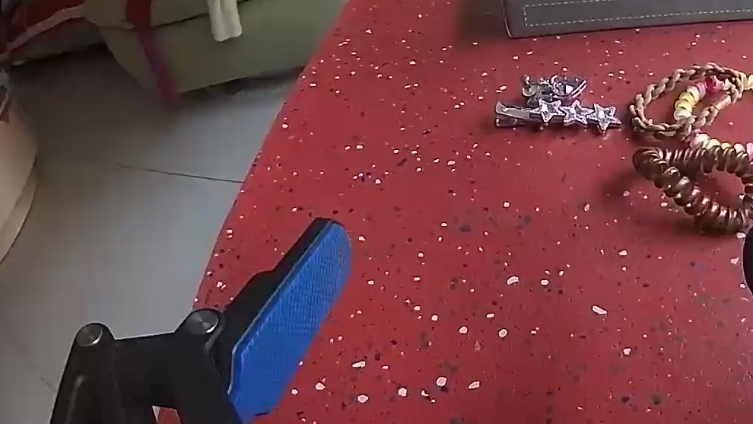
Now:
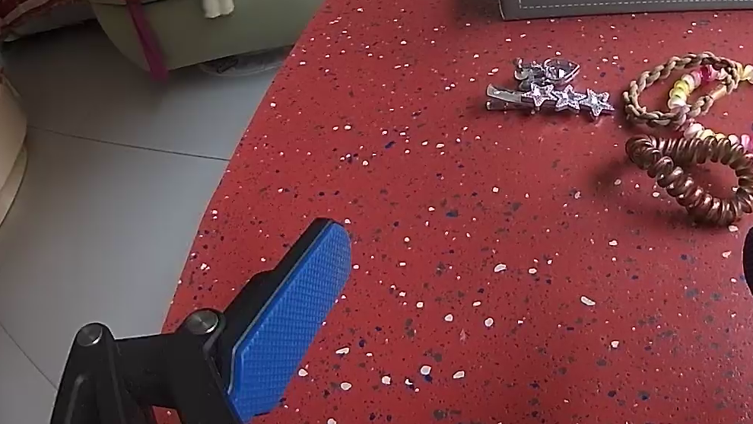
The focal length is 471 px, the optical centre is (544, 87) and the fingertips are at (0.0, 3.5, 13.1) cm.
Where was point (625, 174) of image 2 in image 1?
[633, 185]
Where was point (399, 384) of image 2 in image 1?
[415, 396]
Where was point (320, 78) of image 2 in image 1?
[331, 99]
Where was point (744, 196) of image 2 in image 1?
[750, 203]
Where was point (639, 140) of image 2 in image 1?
[646, 151]
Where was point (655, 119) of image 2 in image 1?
[661, 131]
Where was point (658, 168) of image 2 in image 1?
[665, 178]
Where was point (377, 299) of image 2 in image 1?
[392, 313]
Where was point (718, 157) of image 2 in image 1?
[724, 166]
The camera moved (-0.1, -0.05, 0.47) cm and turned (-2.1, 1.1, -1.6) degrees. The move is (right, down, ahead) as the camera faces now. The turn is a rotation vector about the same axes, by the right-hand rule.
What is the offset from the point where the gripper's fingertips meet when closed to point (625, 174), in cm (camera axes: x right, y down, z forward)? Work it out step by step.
Match in image 1: (633, 185)
Lens distortion: small
Corrected for the turn = (633, 185) rotated by (2.1, -1.1, 1.6) degrees = (621, 169)
Parallax in y = 169 - 174 = -5 px, too small to triangulate
Depth: about 20.4 cm
Right of the camera: about 3.6 cm
Down from the camera: about 3.9 cm
From the fingertips = (right, down, depth) - fingertips = (3.6, 3.9, 20.4) - (0.0, 3.5, 13.1) = (3.6, 0.4, 7.3) cm
Between the fingers? no
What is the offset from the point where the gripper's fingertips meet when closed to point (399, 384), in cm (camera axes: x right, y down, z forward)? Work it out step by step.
Match in image 1: (415, 396)
Lens distortion: too large to triangulate
Depth: about 13.9 cm
Right of the camera: about -5.2 cm
Down from the camera: about 10.7 cm
From the fingertips = (right, down, depth) - fingertips = (-5.2, 10.7, 13.9) - (0.0, 3.5, 13.1) = (-5.2, 7.2, 0.8) cm
Between the fingers? no
